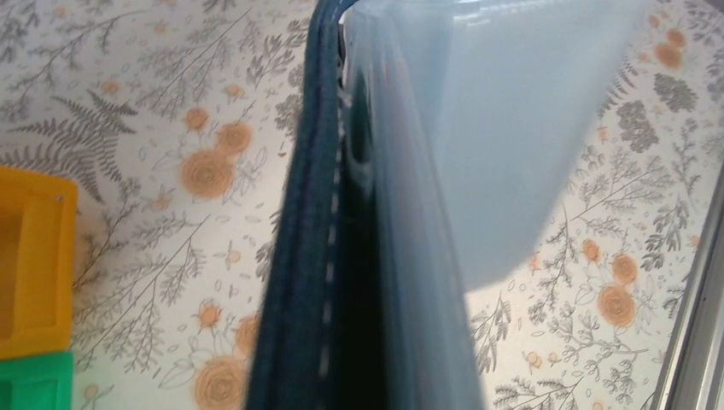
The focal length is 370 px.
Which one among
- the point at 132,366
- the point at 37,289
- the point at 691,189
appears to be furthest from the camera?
the point at 691,189

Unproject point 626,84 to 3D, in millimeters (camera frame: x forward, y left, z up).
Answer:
(453, -326, 148)

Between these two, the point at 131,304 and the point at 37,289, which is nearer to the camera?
the point at 37,289

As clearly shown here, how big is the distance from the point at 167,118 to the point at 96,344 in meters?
0.192

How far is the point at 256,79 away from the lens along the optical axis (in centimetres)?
36.0

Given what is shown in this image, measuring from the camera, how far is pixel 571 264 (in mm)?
359

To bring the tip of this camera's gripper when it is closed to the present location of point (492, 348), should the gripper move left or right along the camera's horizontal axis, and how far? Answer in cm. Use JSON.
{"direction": "right", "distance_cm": 11.0}

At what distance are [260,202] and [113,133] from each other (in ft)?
0.464

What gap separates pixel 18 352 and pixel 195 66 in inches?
10.32

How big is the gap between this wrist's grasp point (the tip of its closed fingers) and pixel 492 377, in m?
0.266

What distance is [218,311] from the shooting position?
28.9 centimetres

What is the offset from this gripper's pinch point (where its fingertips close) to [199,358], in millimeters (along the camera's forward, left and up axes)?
(181, 125, -82)

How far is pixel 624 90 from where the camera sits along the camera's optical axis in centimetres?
44.9

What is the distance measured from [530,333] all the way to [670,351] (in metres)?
0.147

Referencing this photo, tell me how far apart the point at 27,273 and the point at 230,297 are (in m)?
0.128

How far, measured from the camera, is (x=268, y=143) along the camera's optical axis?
1.121 ft

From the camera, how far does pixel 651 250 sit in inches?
15.01

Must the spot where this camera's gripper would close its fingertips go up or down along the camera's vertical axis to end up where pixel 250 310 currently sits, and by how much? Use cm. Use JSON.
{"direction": "down", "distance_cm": 5.0}

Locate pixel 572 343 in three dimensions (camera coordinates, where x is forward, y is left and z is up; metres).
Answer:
(0.333, -0.190, -0.127)

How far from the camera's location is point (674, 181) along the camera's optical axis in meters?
0.417

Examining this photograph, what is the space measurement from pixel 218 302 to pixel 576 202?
35.8 cm

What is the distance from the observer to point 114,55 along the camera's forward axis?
0.341 m

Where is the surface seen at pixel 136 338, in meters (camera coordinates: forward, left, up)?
(0.273, 0.169, -0.100)

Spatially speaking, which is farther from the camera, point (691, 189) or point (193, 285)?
point (691, 189)

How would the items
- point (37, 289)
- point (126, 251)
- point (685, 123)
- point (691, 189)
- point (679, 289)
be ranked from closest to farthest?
point (37, 289)
point (126, 251)
point (679, 289)
point (691, 189)
point (685, 123)

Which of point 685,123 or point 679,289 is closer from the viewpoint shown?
point 679,289

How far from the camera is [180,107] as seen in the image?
33.7 cm
